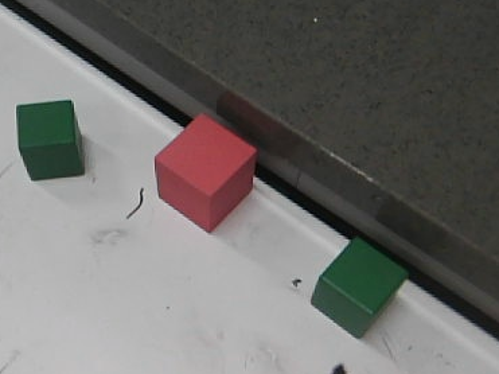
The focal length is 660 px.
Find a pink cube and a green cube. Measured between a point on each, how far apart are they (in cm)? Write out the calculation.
Pink cube: pixel (203, 170), depth ≈ 51.7 cm
Green cube: pixel (362, 280), depth ≈ 48.5 cm
Gap in the image plane ≈ 14.3 cm
Depth gap = 51.7 - 48.5 = 3.2 cm
Straight-line distance = √(gap in the image plane² + depth gap²) = √(14.3² + 3.2²) = 14.7 cm
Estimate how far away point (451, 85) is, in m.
0.507
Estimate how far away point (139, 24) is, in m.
0.540
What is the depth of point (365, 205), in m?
0.498
